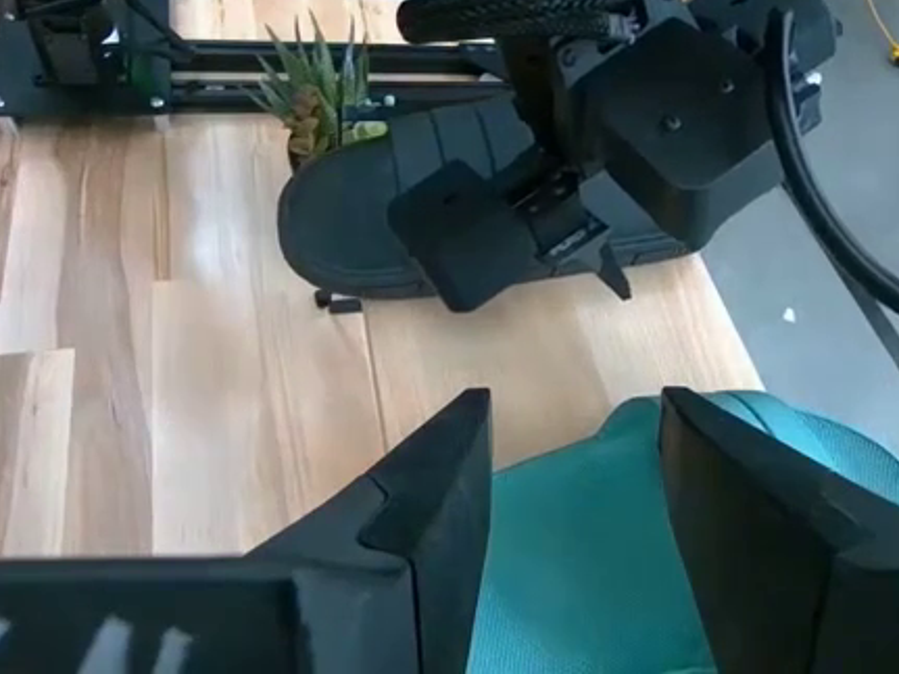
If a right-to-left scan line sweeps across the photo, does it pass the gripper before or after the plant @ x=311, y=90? before
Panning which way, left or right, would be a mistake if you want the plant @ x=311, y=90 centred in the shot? right
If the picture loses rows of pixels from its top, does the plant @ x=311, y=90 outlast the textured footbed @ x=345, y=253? no
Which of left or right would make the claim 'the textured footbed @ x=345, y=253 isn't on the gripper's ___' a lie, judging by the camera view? left
